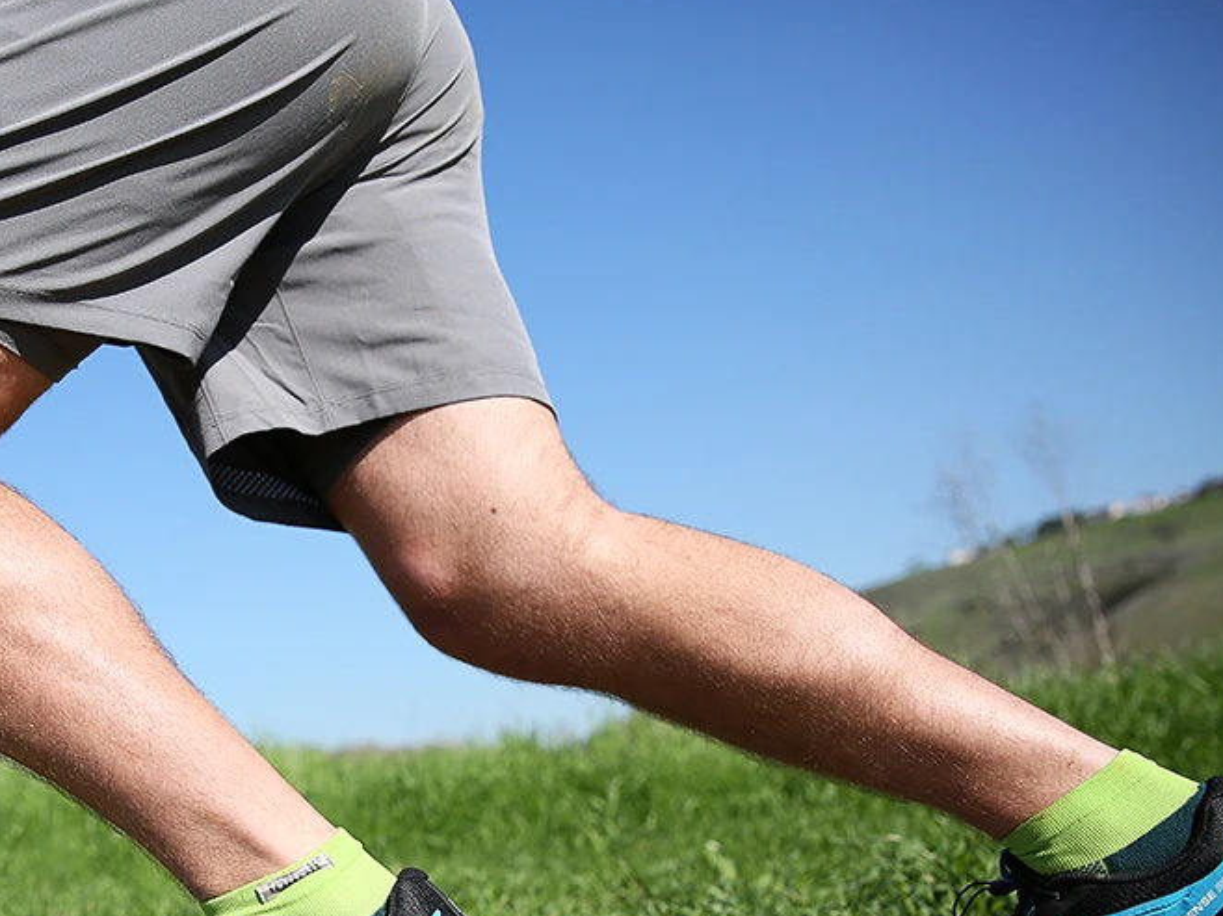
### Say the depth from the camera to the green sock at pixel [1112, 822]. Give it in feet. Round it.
about 4 feet

